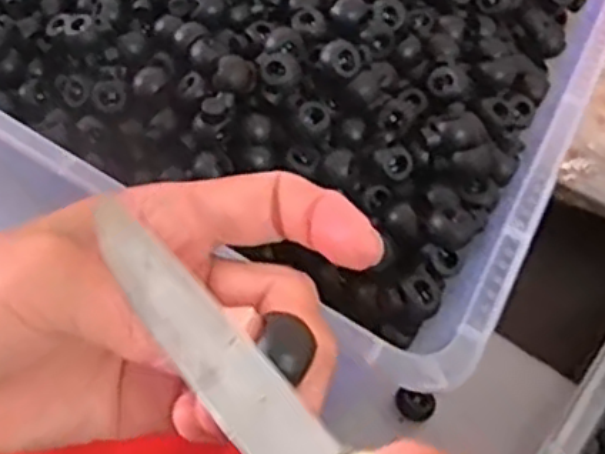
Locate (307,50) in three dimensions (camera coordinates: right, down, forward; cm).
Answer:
(0.0, -8.0, 35.7)

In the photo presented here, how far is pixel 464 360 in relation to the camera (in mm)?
273

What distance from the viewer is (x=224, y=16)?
358 mm

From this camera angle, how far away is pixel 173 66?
0.345 m

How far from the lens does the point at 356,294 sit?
333 millimetres

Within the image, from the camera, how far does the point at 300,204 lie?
23.3 centimetres

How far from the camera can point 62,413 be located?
0.737 feet

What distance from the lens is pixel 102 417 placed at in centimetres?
23.0

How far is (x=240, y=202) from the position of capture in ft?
0.778

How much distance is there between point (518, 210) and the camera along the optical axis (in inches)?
12.16

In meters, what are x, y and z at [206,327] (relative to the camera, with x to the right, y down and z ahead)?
(-0.021, 0.019, 0.163)
